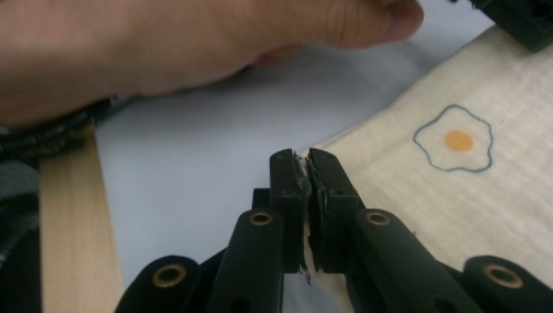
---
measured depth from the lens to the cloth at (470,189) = 3.7 inches
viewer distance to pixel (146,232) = 5.0 inches
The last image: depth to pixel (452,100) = 4.6 inches
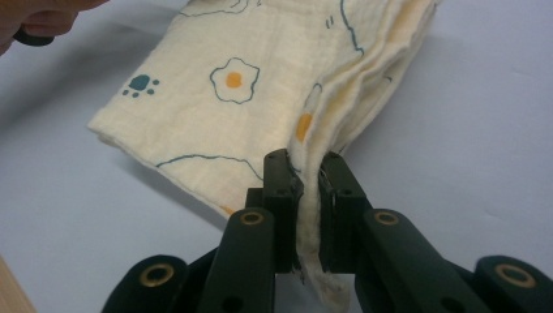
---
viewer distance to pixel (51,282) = 6.0 inches
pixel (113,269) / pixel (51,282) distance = 1.5 inches
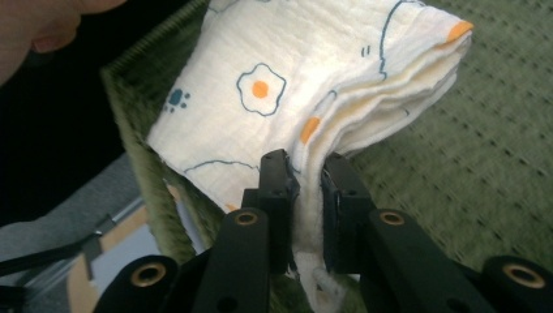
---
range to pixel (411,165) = 8.2 inches
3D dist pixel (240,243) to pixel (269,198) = 0.8 inches
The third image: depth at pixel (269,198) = 3.1 inches
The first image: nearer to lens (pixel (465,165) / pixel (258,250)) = Pixel (258,250)
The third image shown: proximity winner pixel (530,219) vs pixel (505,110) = Pixel (530,219)
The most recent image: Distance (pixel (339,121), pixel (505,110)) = 7.0 inches
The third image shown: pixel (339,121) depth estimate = 4.2 inches
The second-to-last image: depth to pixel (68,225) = 6.5 inches
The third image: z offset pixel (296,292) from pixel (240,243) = 4.9 inches
